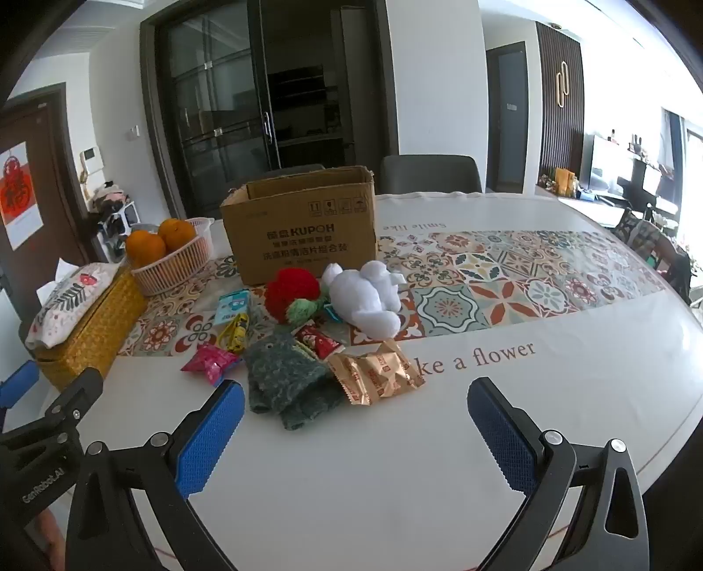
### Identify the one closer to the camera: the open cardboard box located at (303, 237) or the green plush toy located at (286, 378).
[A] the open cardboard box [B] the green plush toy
[B] the green plush toy

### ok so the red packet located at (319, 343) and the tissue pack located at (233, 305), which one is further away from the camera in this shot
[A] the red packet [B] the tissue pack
[B] the tissue pack

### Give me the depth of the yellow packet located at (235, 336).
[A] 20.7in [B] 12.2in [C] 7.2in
[B] 12.2in

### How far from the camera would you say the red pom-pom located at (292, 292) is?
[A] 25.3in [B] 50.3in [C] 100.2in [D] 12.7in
[D] 12.7in

